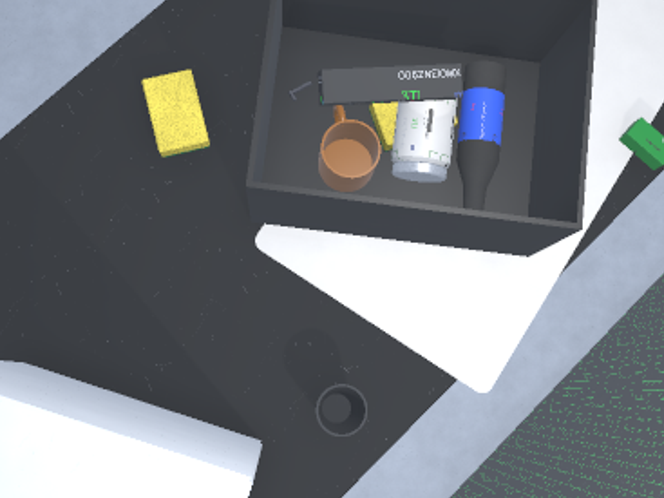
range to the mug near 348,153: 1.23 m.
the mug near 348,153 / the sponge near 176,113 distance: 0.25 m.
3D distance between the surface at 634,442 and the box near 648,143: 0.50 m.
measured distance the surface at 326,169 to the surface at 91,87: 0.36 m.
